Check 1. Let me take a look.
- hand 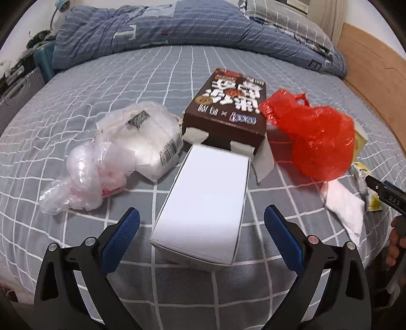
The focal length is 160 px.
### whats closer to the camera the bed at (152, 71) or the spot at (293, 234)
The spot at (293, 234) is closer to the camera.

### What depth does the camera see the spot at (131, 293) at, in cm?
9.0 cm, roughly.

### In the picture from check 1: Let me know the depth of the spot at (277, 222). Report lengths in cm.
8.9 cm.

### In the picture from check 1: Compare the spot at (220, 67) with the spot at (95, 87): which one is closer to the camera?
The closer one is the spot at (95, 87).

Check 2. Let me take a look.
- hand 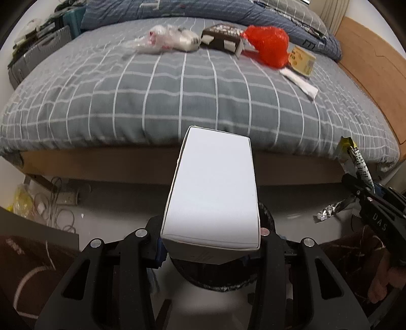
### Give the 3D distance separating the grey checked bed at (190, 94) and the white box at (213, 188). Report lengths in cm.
That's roughly 16.8 cm.

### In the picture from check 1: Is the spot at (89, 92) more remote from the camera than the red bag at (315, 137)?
Yes

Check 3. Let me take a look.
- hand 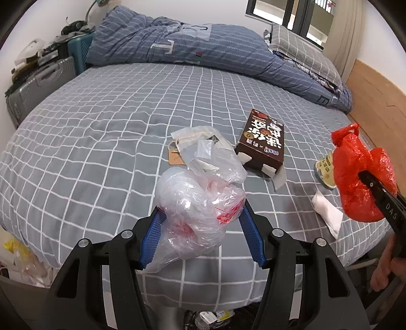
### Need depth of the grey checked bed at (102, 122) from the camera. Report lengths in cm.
It's about 31.1 cm away.

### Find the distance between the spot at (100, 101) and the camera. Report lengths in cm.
Roughly 37.9 cm from the viewpoint.

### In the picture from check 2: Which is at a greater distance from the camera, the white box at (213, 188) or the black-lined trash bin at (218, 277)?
Looks like the black-lined trash bin.

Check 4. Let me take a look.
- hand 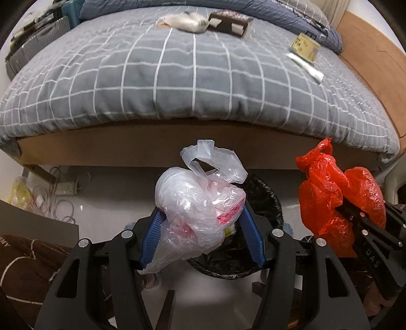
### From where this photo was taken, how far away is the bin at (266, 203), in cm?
Close to 40.8 cm.

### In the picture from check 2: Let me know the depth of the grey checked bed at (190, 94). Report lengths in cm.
The depth is 19.6 cm.

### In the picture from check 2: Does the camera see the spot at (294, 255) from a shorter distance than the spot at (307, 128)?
Yes

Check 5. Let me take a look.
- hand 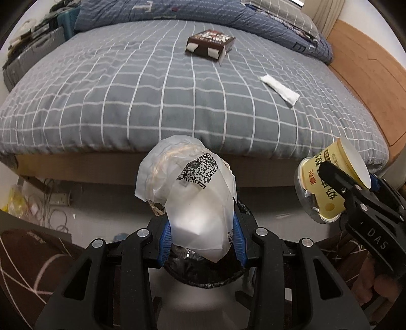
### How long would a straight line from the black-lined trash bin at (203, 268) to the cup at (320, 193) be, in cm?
Looks like 43.6 cm.

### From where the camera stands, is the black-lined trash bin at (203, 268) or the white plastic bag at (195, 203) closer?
The nearer one is the white plastic bag.

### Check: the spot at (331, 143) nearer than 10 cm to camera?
No

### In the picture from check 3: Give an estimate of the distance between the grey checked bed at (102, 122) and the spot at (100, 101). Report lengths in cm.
13.8 cm

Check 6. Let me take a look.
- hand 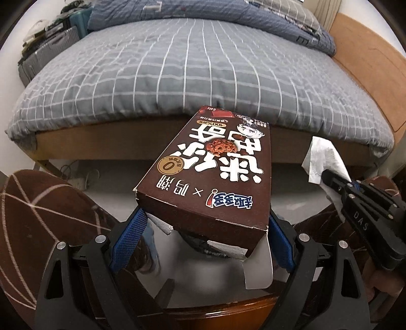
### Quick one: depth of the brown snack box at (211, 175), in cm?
11.0 cm from the camera.

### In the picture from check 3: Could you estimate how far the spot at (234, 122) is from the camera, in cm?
It's roughly 39.5 cm from the lens.

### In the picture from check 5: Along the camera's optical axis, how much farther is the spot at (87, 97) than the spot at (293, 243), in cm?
Roughly 12.9 cm.

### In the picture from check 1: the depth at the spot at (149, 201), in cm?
Approximately 14.6 cm.

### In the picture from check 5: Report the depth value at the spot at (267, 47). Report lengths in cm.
Somewhere near 56.6 cm.

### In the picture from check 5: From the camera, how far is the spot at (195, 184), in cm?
Somewhere near 9.3 cm.

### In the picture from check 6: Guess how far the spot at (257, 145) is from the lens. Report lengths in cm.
14.0 cm.

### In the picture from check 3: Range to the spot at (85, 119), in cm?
About 31.0 cm.

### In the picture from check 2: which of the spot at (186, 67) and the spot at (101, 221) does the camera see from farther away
The spot at (101, 221) is the farther one.

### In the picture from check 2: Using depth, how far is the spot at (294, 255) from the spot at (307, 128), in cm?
My estimate is 23.1 cm.

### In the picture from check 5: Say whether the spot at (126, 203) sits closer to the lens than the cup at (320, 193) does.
No

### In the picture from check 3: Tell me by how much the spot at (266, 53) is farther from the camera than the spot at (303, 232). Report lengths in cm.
46.5 cm, approximately.

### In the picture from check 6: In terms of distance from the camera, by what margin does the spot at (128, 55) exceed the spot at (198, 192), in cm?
18.9 cm, approximately.

